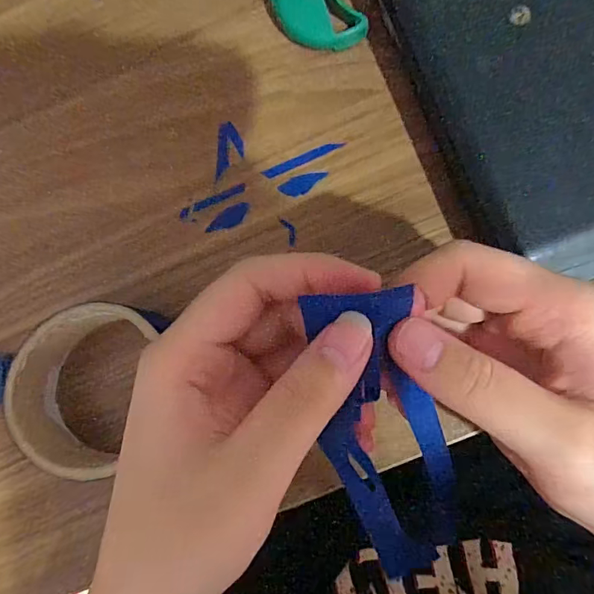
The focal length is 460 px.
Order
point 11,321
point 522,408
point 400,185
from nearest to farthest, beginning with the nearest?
point 522,408
point 400,185
point 11,321

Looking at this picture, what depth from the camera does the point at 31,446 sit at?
226mm

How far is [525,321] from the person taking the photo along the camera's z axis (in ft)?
0.47

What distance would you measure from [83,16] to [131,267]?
16.2 cm

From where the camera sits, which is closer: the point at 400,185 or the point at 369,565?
the point at 400,185

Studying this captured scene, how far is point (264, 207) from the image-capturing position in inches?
10.17

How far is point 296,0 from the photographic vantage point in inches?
10.08

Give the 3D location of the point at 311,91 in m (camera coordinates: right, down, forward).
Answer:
(0.008, -0.119, 0.266)

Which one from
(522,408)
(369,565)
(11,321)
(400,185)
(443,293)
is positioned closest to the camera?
(522,408)

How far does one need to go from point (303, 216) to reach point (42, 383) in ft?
0.53

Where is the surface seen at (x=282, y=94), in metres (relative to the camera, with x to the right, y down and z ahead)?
(-0.009, -0.118, 0.268)

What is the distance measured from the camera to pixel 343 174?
252 mm

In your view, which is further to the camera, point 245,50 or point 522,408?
point 245,50

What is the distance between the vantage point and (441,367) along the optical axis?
134mm

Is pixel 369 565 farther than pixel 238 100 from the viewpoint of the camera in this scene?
Yes

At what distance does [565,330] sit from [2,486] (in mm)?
294

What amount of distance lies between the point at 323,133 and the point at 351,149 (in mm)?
20

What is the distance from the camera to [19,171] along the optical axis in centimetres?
27.9

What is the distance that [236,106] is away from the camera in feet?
0.88

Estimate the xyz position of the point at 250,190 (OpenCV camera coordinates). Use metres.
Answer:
(-0.026, -0.061, 0.260)

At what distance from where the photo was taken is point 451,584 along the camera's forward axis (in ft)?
1.04

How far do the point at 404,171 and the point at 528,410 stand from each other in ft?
0.51

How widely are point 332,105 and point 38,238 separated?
19.0cm
